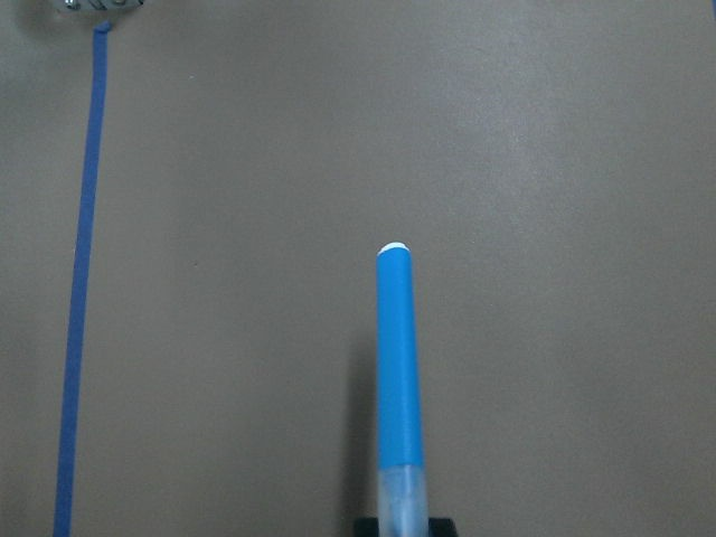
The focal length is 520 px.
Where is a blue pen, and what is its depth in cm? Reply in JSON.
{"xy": [401, 472], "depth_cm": 16.5}
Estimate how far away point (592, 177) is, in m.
0.299
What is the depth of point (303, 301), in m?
0.302
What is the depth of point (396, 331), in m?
0.190
